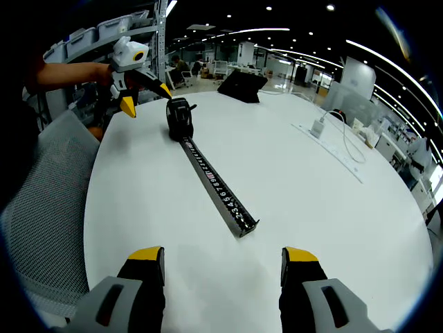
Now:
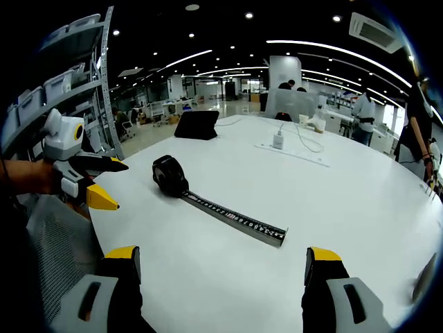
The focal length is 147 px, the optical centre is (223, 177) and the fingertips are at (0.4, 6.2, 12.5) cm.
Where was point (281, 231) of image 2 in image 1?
[251, 219]
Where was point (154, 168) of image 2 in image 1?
[167, 107]
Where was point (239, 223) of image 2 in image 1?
[213, 186]
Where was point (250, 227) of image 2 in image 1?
[220, 196]
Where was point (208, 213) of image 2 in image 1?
[192, 164]
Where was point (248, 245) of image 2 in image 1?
[210, 217]
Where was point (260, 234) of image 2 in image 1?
[226, 210]
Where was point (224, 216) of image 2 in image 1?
[204, 172]
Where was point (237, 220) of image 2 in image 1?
[212, 182]
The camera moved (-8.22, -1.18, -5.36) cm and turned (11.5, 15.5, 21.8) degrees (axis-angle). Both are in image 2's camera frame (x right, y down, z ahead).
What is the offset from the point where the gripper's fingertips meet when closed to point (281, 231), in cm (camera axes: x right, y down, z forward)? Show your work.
Same point in image 1: (251, 219)
Lens distortion: too large to triangulate
Estimated depth: about 21.6 cm
Right of the camera: about 9.6 cm
Down from the camera: about 8.8 cm
From the fingertips = (right, down, depth) - fingertips = (9.6, 8.8, 21.6) - (0.4, 6.2, 12.5) = (9.2, 2.6, 9.1) cm
Is that point where the fingertips would close? no
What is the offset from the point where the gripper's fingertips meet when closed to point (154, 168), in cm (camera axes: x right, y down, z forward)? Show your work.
Same point in image 1: (167, 107)
Lens distortion: too large to triangulate
Estimated depth: about 31.7 cm
Right of the camera: about -16.1 cm
Down from the camera: about -1.9 cm
From the fingertips = (right, down, depth) - fingertips = (-16.1, -1.9, 31.7) - (0.4, 6.2, 12.5) = (-16.5, -8.1, 19.2) cm
Is that point where the fingertips would close? no
